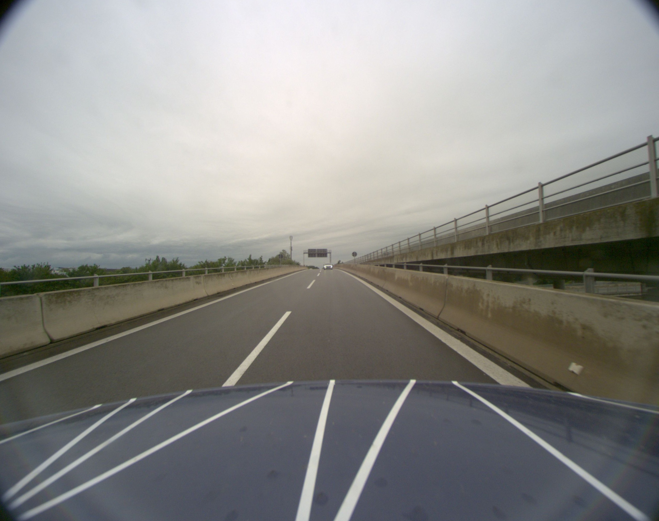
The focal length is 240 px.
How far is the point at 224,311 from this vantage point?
853cm

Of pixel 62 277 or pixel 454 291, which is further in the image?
pixel 62 277

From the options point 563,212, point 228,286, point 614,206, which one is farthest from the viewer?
point 228,286

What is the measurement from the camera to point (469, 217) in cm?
995

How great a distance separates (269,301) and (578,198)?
10942mm

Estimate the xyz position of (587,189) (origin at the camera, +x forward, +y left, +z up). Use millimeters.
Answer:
(5317, -5839, 1606)

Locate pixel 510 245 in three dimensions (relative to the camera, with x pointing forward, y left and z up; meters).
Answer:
(7.39, -5.68, 0.47)

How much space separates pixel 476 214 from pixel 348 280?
1079 centimetres

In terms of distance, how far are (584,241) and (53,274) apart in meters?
65.2

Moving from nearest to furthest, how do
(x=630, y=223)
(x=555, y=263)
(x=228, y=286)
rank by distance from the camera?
(x=630, y=223) → (x=555, y=263) → (x=228, y=286)

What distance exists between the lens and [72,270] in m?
41.8

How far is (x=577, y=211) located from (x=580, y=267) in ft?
10.6

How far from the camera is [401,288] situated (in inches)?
341

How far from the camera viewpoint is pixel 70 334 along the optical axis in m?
5.27

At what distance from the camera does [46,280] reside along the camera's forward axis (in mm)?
40286

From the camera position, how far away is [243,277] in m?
15.8

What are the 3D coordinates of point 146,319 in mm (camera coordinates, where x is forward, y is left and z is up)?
(7282, 5514, -1786)

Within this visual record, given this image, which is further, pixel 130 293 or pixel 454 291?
pixel 130 293

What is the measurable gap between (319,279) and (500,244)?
48.0ft

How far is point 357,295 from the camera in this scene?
10650 millimetres

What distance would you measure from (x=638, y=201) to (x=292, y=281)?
1739 centimetres

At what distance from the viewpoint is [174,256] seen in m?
44.9
